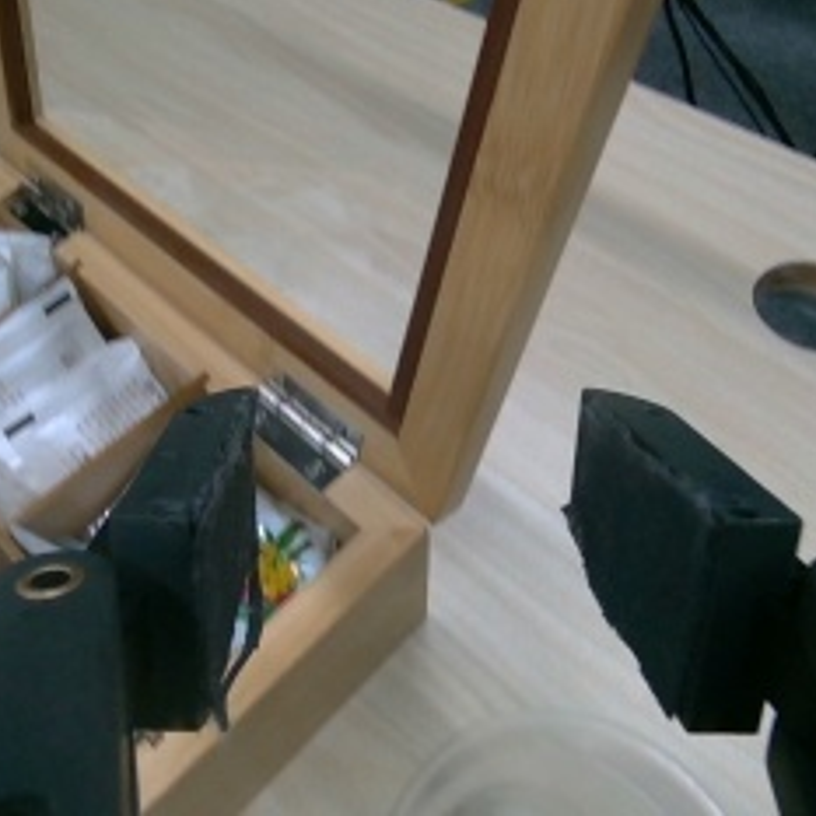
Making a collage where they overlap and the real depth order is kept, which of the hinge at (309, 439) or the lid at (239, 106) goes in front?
the hinge
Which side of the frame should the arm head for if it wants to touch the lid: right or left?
left
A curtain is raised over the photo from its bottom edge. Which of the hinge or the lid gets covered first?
the hinge
